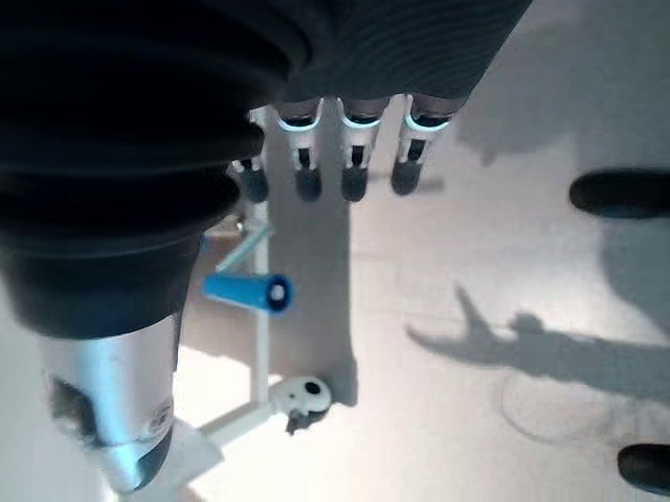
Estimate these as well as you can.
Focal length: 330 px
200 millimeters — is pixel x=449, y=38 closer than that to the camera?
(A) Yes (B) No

A

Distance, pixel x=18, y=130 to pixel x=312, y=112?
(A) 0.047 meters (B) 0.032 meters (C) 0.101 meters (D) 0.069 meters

C

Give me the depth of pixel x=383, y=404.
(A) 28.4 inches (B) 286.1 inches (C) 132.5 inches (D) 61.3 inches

A

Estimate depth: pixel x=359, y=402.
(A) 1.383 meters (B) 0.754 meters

B

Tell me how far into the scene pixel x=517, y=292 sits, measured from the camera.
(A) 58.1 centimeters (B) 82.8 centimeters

A

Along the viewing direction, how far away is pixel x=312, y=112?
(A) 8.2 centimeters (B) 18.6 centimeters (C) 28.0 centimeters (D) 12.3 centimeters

D

